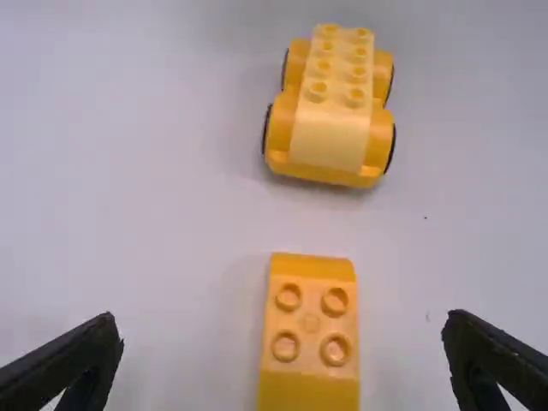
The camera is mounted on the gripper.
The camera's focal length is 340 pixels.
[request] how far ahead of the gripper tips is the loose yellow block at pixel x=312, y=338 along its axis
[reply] 1 centimeter
